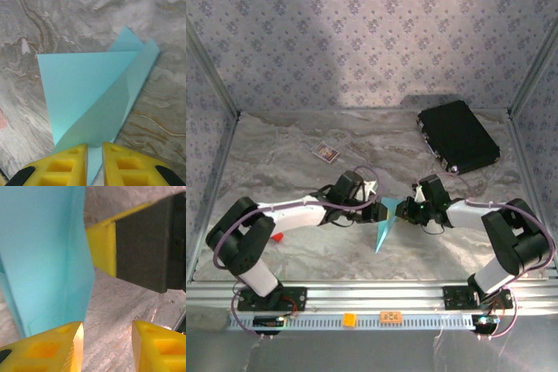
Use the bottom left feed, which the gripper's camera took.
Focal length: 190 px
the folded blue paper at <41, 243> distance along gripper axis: 0.063 m
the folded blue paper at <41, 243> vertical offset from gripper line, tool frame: 0.024 m up
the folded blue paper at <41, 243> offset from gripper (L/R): 0.049 m left
